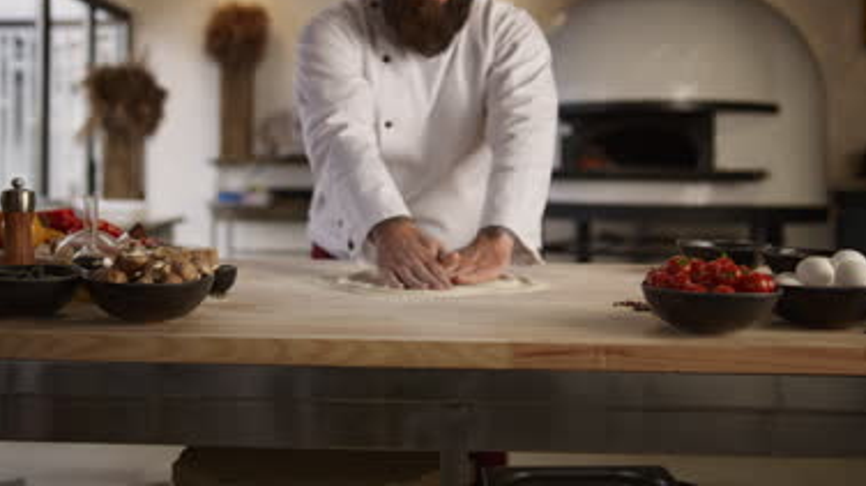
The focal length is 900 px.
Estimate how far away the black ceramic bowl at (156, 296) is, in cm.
109.1
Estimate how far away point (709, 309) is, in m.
1.05
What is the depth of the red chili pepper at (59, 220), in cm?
164.8
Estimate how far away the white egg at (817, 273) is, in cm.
115.3
